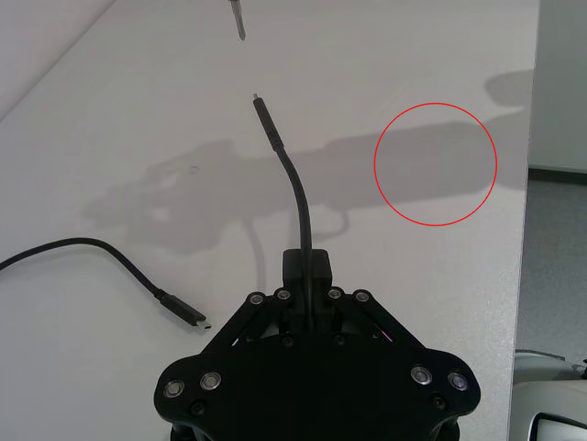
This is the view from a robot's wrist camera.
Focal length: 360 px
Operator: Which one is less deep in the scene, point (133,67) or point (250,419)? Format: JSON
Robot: {"answer": "point (250,419)"}
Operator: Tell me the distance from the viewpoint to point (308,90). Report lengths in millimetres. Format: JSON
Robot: {"answer_mm": 337}
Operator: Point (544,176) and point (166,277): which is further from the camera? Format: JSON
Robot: {"answer": "point (544,176)"}
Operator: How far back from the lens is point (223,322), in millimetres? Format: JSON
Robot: {"answer_mm": 220}
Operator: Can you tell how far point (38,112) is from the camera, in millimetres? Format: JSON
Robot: {"answer_mm": 394}
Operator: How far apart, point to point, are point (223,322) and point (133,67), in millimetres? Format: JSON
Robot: {"answer_mm": 355}
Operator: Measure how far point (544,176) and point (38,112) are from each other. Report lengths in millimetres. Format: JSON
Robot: {"answer_mm": 1348}
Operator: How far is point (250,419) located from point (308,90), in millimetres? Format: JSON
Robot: {"answer_mm": 302}
